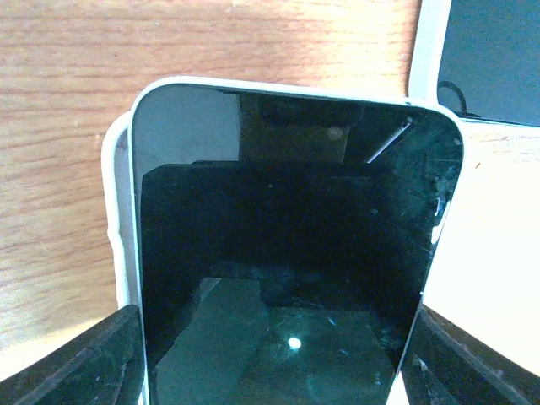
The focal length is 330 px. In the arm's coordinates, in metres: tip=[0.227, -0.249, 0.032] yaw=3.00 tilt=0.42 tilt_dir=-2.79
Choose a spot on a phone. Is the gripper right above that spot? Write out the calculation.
Phone: at (291, 204)
Going straight down, the gripper lands at: (271, 324)
Offset right in the picture ~ -0.001 m
Offset up in the picture ~ 0.038 m
Picture right, in the arm's axes = (cos(yaw), sin(yaw)) = (cos(3.00), sin(3.00)) = (-0.990, 0.141)
Picture up, in the arm's axes = (-sin(yaw), cos(yaw)) = (-0.141, -0.990)
Move = offset right * picture right + offset up * picture up = -0.001 * (-0.990, 0.141) + 0.038 * (-0.141, -0.990) = (-0.004, -0.038) m
New position = tip + move = (0.227, -0.249) + (-0.004, -0.038) = (0.223, -0.287) m
Length of the move = sqrt((-0.004)**2 + (-0.038)**2) = 0.038 m
Lined up (within 0.02 m)? 0.038 >= 0.02, so no
